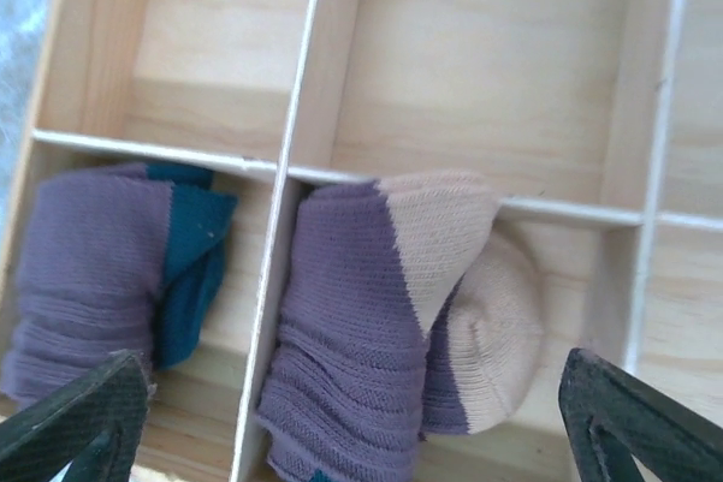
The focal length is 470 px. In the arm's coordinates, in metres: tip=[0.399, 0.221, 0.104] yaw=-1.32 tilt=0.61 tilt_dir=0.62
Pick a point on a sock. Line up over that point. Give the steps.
Sock: pixel (381, 249)
Where the gripper would land: (385, 343)
Offset right in the picture ~ -0.001 m
Offset up in the picture ~ 0.026 m
Picture right, in the arm's axes = (cos(yaw), sin(yaw)) = (cos(-1.32), sin(-1.32)) = (0.248, -0.969)
Picture up, in the arm's axes = (-sin(yaw), cos(yaw)) = (0.969, 0.248)
Move = offset right * picture right + offset up * picture up = -0.001 * (0.248, -0.969) + 0.026 * (0.969, 0.248) = (0.025, 0.007) m
New position = tip + move = (0.399, 0.221) + (0.025, 0.007) = (0.424, 0.228) m
Length of the move = sqrt(0.025**2 + 0.007**2) = 0.026 m
Lined up before the move (within 0.02 m)? 0.026 >= 0.02, so no
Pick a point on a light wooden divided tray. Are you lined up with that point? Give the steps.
Light wooden divided tray: pixel (288, 54)
Where the gripper would land: (385, 343)
Offset right in the picture ~ -0.051 m
Offset up in the picture ~ 0.113 m
Picture right, in the arm's axes = (cos(yaw), sin(yaw)) = (cos(-1.32), sin(-1.32)) = (0.248, -0.969)
Picture up, in the arm's axes = (-sin(yaw), cos(yaw)) = (0.969, 0.248)
Move = offset right * picture right + offset up * picture up = -0.051 * (0.248, -0.969) + 0.113 * (0.969, 0.248) = (0.097, 0.077) m
New position = tip + move = (0.399, 0.221) + (0.097, 0.077) = (0.496, 0.298) m
Length of the move = sqrt(0.097**2 + 0.077**2) = 0.124 m
Lined up (within 0.02 m)? 0.124 >= 0.02, so no
